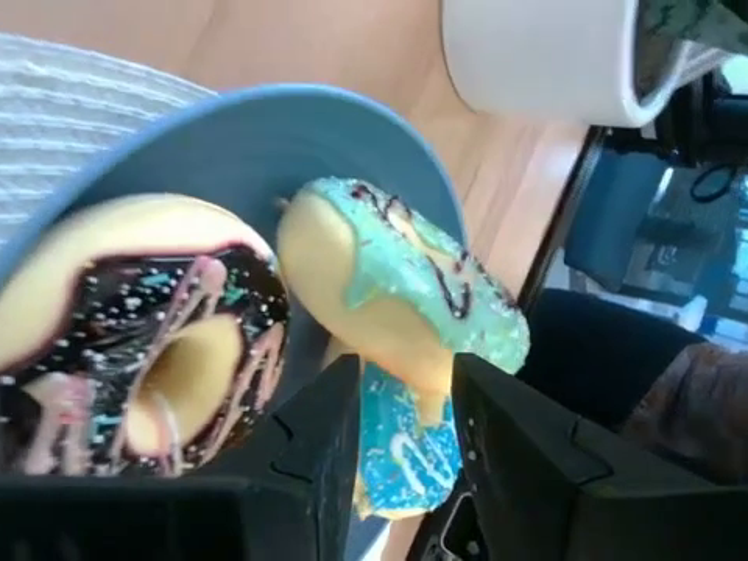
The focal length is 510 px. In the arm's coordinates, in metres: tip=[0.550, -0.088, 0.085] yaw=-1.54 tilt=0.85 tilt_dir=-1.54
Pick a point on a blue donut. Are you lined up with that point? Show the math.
Blue donut: at (395, 454)
Spot straight below the gripper: (275, 325)
Offset right in the image ≈ 0.031 m
Offset up in the image ≈ -0.051 m
Image right, in the arm's axes = (cos(yaw), sin(yaw)) = (cos(-1.54), sin(-1.54)) = (0.031, -1.000)
Image up, in the arm's axes = (-sin(yaw), cos(yaw)) = (1.000, 0.031)
Move = offset right * image right + offset up * image up = 0.031 * (0.031, -1.000) + (-0.051) * (1.000, 0.031) = (-0.050, -0.033) m
Goal = tip + move = (0.550, -0.088) + (-0.050, -0.033) = (0.500, -0.121) m
Distance to move = sqrt((-0.050)^2 + (-0.033)^2) = 0.060 m
Lined up (within 0.02 m)? 0.060 >= 0.02, so no
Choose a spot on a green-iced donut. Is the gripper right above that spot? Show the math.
Green-iced donut: at (410, 281)
Spot straight below the gripper: (275, 325)
Offset right in the image ≈ 0.020 m
Offset up in the image ≈ 0.013 m
Image right, in the arm's axes = (cos(yaw), sin(yaw)) = (cos(-1.54), sin(-1.54)) = (0.031, -1.000)
Image up, in the arm's axes = (-sin(yaw), cos(yaw)) = (1.000, 0.031)
Move = offset right * image right + offset up * image up = 0.020 * (0.031, -1.000) + 0.013 * (1.000, 0.031) = (0.014, -0.020) m
Goal = tip + move = (0.550, -0.088) + (0.014, -0.020) = (0.564, -0.108) m
Distance to move = sqrt(0.014^2 + (-0.020)^2) = 0.024 m
Lined up (within 0.02 m)? 0.024 >= 0.02, so no
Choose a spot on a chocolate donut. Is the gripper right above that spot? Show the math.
Chocolate donut: at (139, 374)
Spot straight below the gripper: (275, 325)
Offset right in the image ≈ -0.040 m
Offset up in the image ≈ 0.004 m
Image right, in the arm's axes = (cos(yaw), sin(yaw)) = (cos(-1.54), sin(-1.54)) = (0.031, -1.000)
Image up, in the arm's axes = (-sin(yaw), cos(yaw)) = (1.000, 0.031)
Move = offset right * image right + offset up * image up = -0.040 * (0.031, -1.000) + 0.004 * (1.000, 0.031) = (0.003, 0.040) m
Goal = tip + move = (0.550, -0.088) + (0.003, 0.040) = (0.553, -0.048) m
Distance to move = sqrt(0.003^2 + 0.040^2) = 0.040 m
Lined up (within 0.02 m)? 0.040 >= 0.02, so no
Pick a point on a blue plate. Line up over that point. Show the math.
Blue plate: at (310, 142)
Spot straight below the gripper: (275, 325)
Offset right in the image ≈ 0.024 m
Offset up in the image ≈ 0.044 m
Image right, in the arm's axes = (cos(yaw), sin(yaw)) = (cos(-1.54), sin(-1.54)) = (0.031, -1.000)
Image up, in the arm's axes = (-sin(yaw), cos(yaw)) = (1.000, 0.031)
Move = offset right * image right + offset up * image up = 0.024 * (0.031, -1.000) + 0.044 * (1.000, 0.031) = (0.045, -0.023) m
Goal = tip + move = (0.550, -0.088) + (0.045, -0.023) = (0.595, -0.111) m
Distance to move = sqrt(0.045^2 + (-0.023)^2) = 0.051 m
Lined up to begin with (within 0.02 m)? 0.051 >= 0.02, so no
